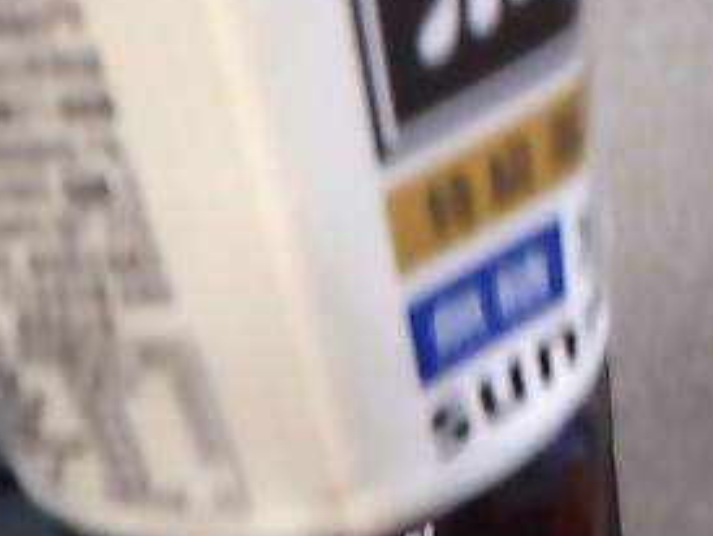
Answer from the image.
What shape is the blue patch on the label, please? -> Roughly rectangular
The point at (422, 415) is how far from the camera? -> It's 98 mm away.
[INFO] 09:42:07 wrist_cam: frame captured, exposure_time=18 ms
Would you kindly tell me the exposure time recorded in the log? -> 18 ms
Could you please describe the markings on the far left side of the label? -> The left side of the label is covered in blurry, dark small print on a cream background.
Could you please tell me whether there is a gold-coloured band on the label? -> Yes, there is a gold-coloured band with dark characters on the label.
